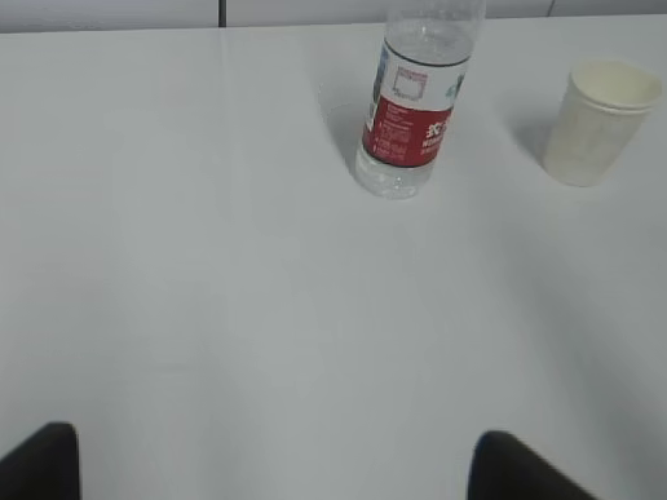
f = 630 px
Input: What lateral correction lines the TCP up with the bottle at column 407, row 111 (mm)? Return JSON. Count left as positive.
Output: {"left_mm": -92}
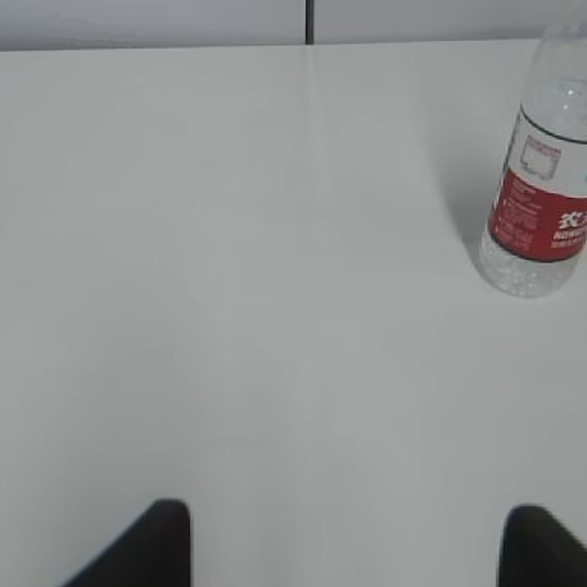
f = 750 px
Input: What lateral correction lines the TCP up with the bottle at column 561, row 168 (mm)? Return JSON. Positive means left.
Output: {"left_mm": -122}
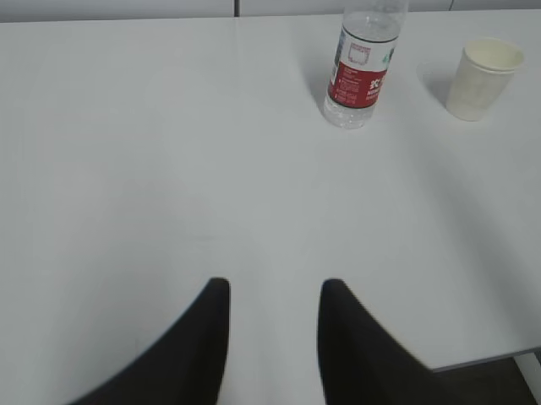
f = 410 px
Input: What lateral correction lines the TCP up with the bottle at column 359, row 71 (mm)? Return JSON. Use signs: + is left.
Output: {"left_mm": -90}
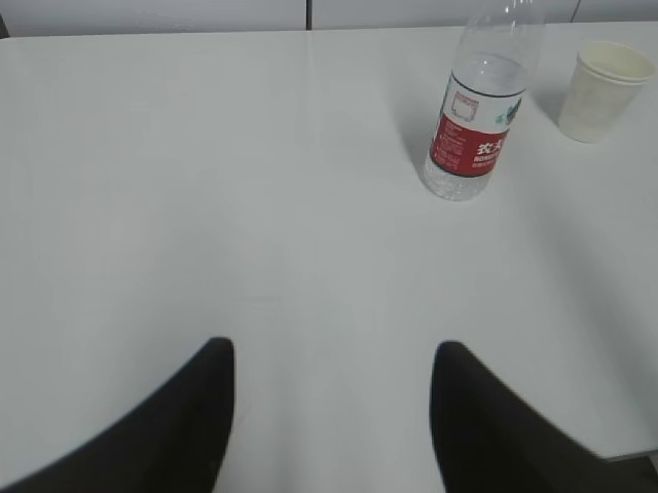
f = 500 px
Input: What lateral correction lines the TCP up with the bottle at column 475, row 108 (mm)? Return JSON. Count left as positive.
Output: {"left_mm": -119}
